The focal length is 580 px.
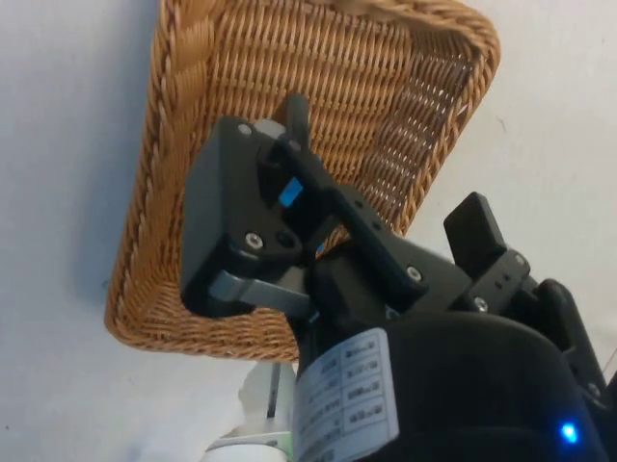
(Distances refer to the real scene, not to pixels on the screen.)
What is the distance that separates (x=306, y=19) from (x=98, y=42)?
0.127 metres

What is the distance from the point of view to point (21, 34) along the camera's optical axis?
1.142ft

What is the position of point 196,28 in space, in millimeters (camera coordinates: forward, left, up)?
(331, 64, 120)

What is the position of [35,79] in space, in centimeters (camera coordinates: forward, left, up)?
(36.6, 17.0, 10.0)

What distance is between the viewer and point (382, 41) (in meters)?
0.376

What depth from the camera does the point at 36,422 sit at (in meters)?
0.567

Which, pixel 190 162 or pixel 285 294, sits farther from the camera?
pixel 190 162

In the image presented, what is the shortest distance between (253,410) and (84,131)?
35.0 centimetres

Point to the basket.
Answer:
(159, 173)

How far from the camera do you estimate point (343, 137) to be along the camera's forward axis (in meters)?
0.415

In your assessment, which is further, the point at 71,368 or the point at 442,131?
the point at 71,368

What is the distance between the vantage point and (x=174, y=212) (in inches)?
16.88

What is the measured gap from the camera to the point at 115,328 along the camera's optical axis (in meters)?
0.424

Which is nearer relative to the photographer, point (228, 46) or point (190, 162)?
point (228, 46)

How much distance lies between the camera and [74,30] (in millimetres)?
352

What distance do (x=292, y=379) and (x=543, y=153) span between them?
32.4 centimetres

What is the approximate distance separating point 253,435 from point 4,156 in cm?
37.8

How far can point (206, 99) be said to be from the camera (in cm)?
37.9
